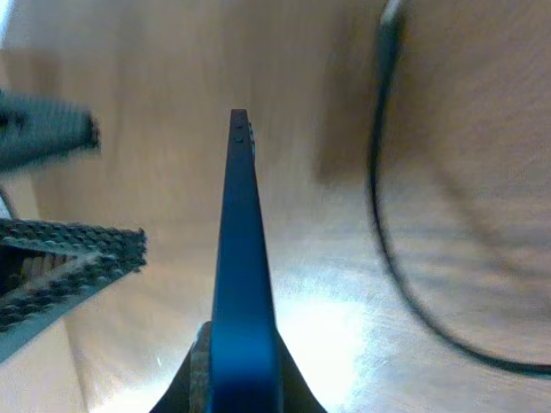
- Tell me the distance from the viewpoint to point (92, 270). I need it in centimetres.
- roughly 14.8 cm
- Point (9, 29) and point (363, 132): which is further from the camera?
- point (9, 29)
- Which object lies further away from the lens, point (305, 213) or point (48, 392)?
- point (48, 392)
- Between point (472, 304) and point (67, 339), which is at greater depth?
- point (67, 339)
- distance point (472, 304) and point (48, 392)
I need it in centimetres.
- roughly 88.5 cm
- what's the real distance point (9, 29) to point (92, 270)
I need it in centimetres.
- roughly 71.9 cm
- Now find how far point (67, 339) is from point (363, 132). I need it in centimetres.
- roughly 82.9 cm
